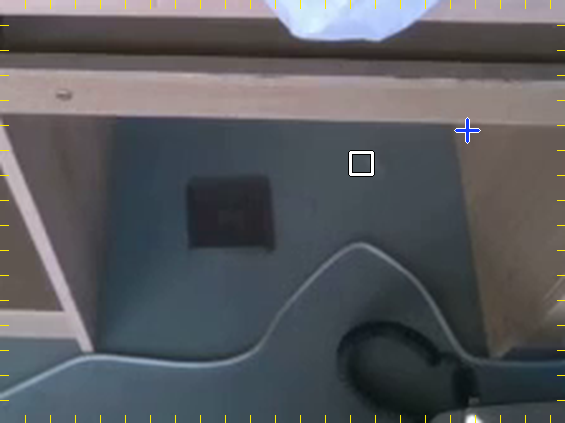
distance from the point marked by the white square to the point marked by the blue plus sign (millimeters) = 148
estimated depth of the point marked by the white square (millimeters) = 1135
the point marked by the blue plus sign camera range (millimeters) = 1139
